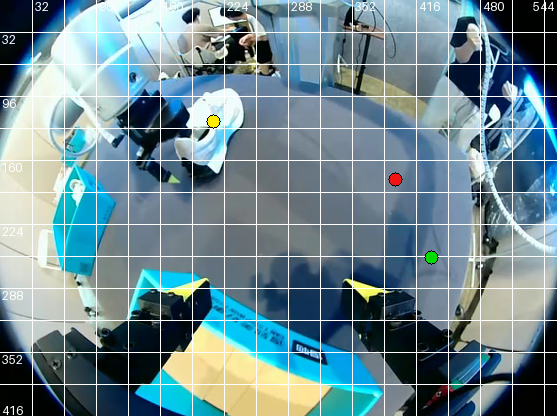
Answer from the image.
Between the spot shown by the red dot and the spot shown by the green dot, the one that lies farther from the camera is the spot shown by the red dot.
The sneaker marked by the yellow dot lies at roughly 35.7 centimeters from the camera.
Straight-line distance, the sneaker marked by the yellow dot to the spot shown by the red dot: 42.9 centimeters.
